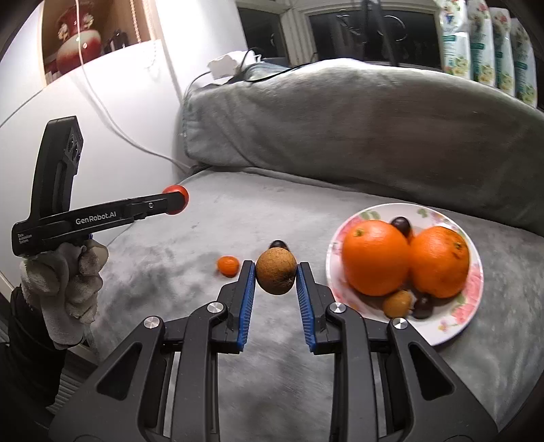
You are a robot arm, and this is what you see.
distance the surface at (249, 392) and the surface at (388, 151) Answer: 32.7 cm.
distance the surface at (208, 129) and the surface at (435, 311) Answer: 52.5 cm.
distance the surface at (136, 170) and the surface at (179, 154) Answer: 12.7 cm.
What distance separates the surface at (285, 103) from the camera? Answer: 29.5 cm.
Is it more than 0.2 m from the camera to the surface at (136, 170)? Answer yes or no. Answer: Yes.
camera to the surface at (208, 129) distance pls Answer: 44.7 cm.
